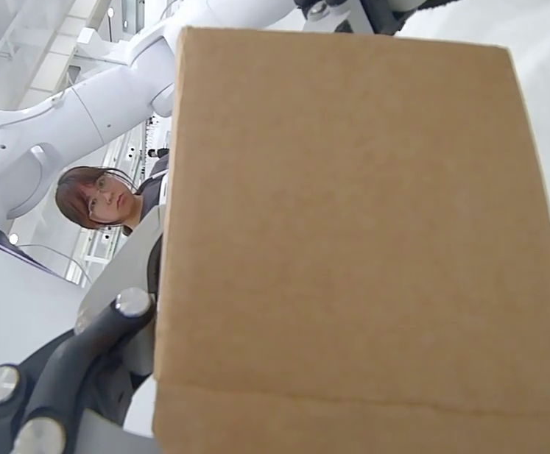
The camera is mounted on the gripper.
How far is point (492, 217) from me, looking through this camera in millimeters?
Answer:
about 76 mm
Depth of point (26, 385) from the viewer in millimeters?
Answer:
about 61 mm
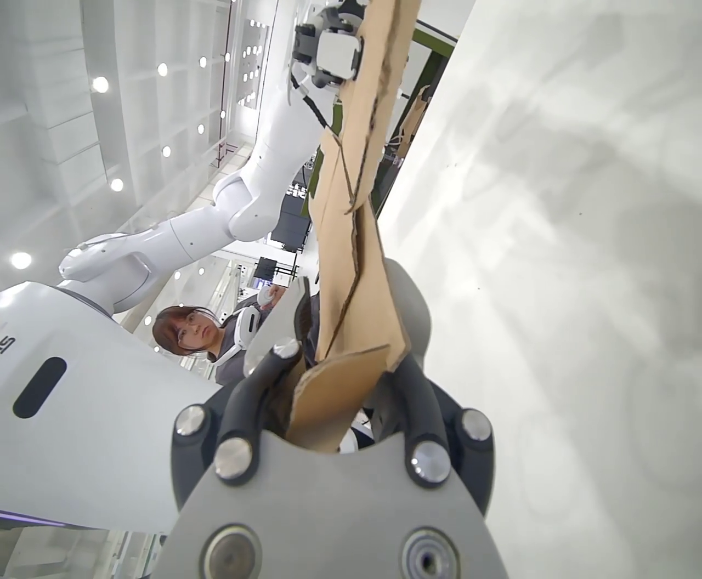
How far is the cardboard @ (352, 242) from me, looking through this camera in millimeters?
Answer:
about 117 mm
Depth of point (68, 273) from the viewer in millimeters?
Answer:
about 398 mm
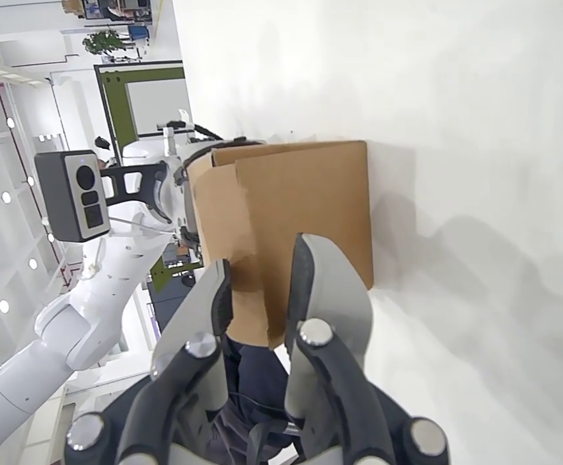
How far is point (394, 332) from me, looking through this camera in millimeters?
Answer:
about 169 mm
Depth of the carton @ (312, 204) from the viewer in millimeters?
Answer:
about 149 mm
